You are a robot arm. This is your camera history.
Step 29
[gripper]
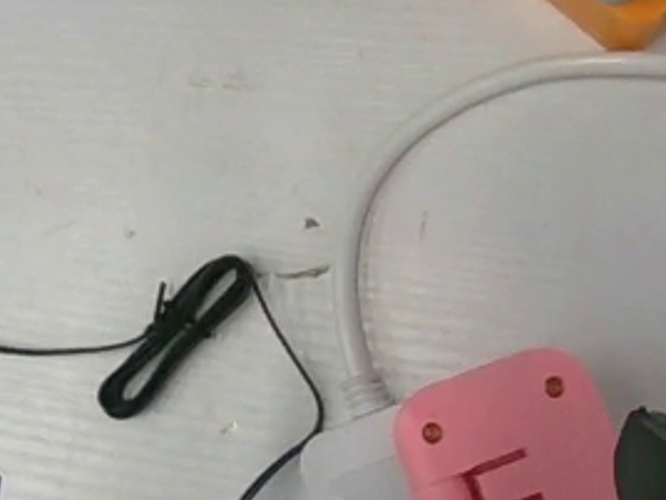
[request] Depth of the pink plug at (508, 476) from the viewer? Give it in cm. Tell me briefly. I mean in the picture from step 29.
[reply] Its depth is about 28.7 centimetres.
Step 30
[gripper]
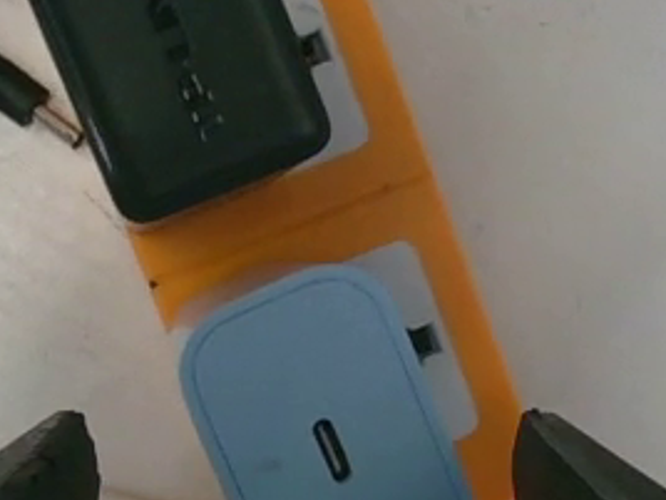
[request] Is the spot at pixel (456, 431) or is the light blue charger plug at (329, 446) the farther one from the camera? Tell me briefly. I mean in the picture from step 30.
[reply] The farther one is the spot at pixel (456, 431).
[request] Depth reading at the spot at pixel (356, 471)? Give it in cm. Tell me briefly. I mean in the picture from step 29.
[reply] Somewhere near 30.6 centimetres.
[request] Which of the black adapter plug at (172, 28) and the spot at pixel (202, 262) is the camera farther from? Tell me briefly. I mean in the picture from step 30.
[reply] My answer is the spot at pixel (202, 262).
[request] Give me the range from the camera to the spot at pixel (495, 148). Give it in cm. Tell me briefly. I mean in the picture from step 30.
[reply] About 20.6 centimetres from the camera.
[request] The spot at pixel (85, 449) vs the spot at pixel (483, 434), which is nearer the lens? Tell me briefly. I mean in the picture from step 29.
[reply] Closer: the spot at pixel (483, 434)
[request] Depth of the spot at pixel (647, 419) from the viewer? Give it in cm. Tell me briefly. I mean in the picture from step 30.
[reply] Its depth is about 21.0 centimetres.
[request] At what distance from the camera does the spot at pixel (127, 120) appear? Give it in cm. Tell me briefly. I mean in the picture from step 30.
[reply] Close to 11.5 centimetres.
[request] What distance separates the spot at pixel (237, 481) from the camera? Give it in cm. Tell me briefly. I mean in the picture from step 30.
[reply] That's 12.2 centimetres.
